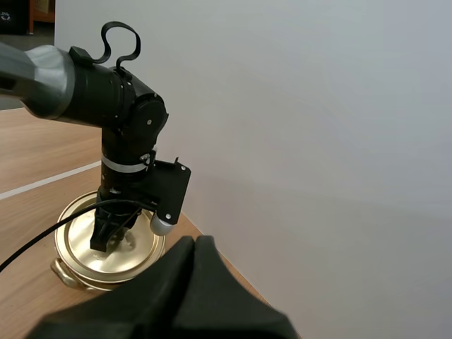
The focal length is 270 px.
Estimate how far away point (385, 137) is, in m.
0.357
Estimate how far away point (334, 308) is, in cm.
50.1
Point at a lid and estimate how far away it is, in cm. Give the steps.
Position in the image: (128, 257)
Opposite edges: (56, 246), (164, 246)
Apparent size = 164 − 56 = 108 px
Actual size ≈ 16.8 cm
Depth = focal length × actual size / apparent size = 270 × 16.8 / 108 = 42.0 cm
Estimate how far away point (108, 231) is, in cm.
34.8
